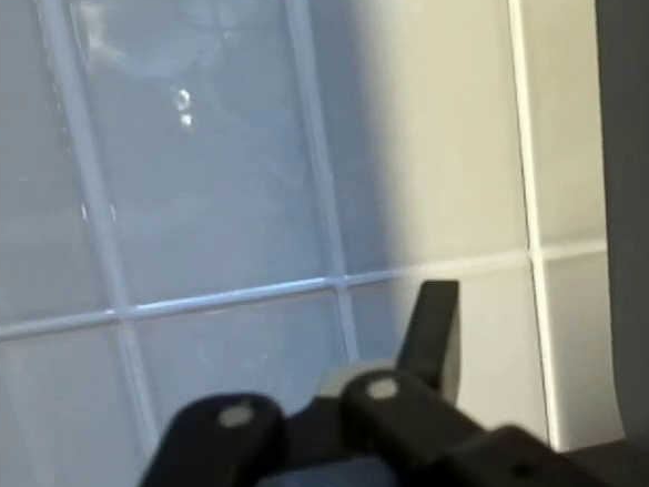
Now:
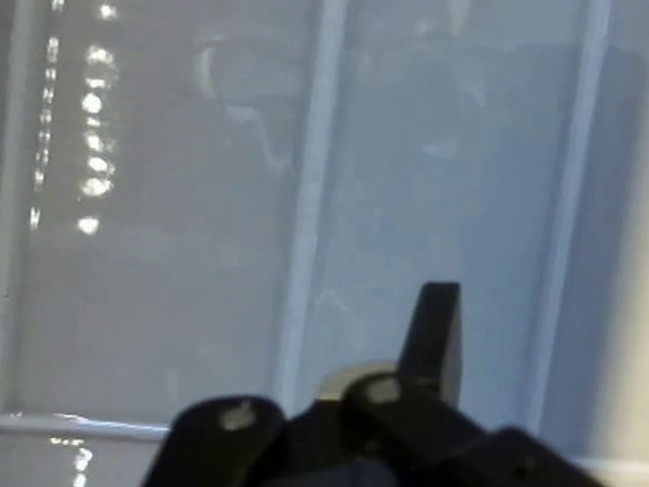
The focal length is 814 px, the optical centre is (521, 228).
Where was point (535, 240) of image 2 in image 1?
[286, 100]
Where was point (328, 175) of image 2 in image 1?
[87, 88]
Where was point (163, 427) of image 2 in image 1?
[23, 325]
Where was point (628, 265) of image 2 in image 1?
[376, 103]
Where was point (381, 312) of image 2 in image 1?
[172, 191]
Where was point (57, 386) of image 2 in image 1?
out of view
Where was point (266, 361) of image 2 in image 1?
[89, 253]
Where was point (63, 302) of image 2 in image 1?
out of view
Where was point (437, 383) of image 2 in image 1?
on the gripper
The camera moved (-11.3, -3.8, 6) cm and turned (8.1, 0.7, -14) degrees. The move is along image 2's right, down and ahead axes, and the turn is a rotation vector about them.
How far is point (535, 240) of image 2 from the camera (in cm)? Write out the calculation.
Match in image 1: (286, 100)
Lens distortion: small
With the camera's turn undone = (286, 100) rotated by (-8.1, -0.7, 14) degrees = (303, 161)
Parallax in x = 303 - 535 = -232 px
Pixels from centre = 303 - 521 = -218 px
Depth = (focal length * move right - pixels from centre * move ahead) / parallax = (814 * (-11.3) - (-218) * 6) / (-232) = (-9198.2 - (-1308)) / (-232) = -7890.2 / (-232) = 34.0 cm
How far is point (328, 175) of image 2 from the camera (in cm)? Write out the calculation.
Match in image 1: (87, 88)
Lens distortion: small
With the camera's turn undone = (87, 88) rotated by (-8.1, -0.7, 14) degrees = (117, 103)
Parallax in x = 117 - 328 = -211 px
Pixels from centre = 117 - 521 = -404 px
Depth = (focal length * move right - pixels from centre * move ahead) / parallax = (814 * (-11.3) - (-404) * 6) / (-211) = (-9198.2 - (-2424)) / (-211) = -6774.2 / (-211) = 32.1 cm
